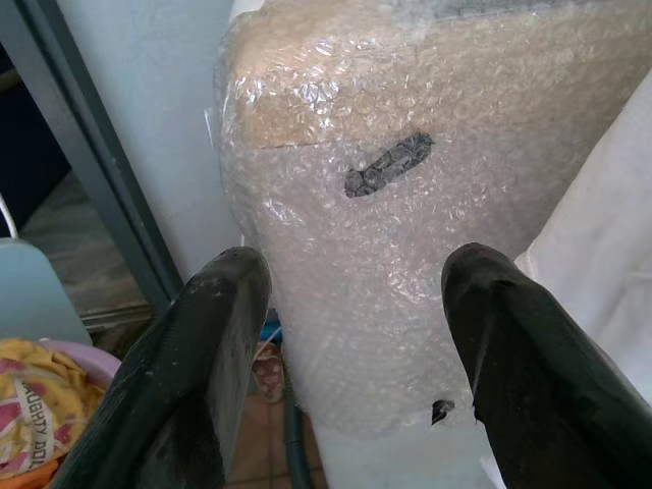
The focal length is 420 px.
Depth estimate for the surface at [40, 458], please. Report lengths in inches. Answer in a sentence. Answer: The surface at [40, 458] sits 12.0 inches from the camera.
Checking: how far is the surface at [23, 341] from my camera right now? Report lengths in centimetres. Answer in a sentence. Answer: The distance between the lens and the surface at [23, 341] is 39.5 centimetres.
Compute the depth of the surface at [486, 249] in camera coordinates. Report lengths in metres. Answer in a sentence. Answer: From where the picture was taken, the surface at [486, 249] is about 0.099 metres away.
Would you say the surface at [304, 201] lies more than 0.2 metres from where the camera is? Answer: yes
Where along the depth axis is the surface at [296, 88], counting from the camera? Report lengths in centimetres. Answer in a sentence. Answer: The surface at [296, 88] is at a depth of 22.8 centimetres.
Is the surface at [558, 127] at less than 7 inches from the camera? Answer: no
